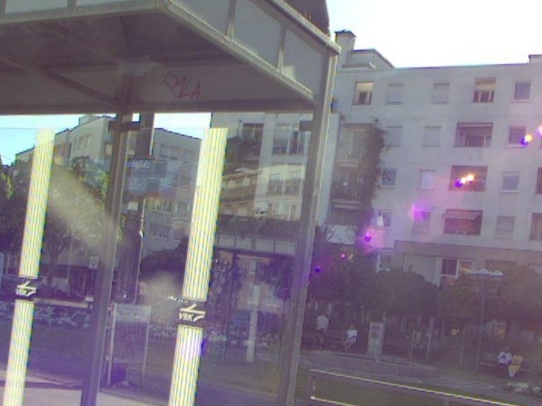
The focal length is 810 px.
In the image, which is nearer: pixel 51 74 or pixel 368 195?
pixel 51 74

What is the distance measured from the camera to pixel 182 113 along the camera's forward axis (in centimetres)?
461

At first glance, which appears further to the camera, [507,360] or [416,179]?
[416,179]

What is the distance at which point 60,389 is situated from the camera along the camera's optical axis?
11.1m

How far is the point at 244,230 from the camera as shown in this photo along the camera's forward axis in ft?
114

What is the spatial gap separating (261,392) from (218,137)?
9.70m

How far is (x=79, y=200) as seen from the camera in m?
77.8

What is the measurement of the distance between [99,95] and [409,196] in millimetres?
52009

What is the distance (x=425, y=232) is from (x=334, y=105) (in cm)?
5171

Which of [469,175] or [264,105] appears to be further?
[469,175]

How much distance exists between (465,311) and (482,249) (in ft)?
68.8

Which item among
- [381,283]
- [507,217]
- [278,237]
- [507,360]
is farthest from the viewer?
[507,217]

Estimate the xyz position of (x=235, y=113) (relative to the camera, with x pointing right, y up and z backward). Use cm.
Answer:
(-19, 45, -443)

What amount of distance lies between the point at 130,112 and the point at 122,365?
27.0 feet

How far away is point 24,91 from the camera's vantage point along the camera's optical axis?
536 cm

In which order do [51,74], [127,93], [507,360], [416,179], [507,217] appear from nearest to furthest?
[127,93] < [51,74] < [507,360] < [507,217] < [416,179]

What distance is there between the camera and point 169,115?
186 inches

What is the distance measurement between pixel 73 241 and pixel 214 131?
243 ft

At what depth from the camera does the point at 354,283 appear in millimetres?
39616

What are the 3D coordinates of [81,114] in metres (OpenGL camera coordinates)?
(-1.15, 0.51, -5.02)

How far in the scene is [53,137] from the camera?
515 cm

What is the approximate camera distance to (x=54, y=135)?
5122mm

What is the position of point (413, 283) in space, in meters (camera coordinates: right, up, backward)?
(8.41, -4.60, -47.90)
